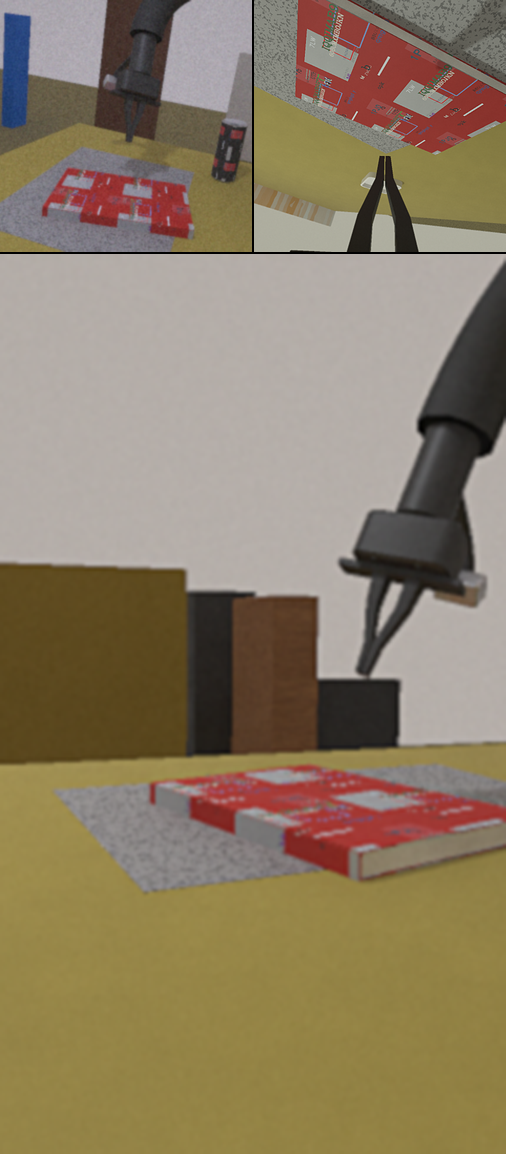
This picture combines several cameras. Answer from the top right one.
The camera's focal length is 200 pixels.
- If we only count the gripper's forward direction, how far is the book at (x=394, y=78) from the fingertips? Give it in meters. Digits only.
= 0.076
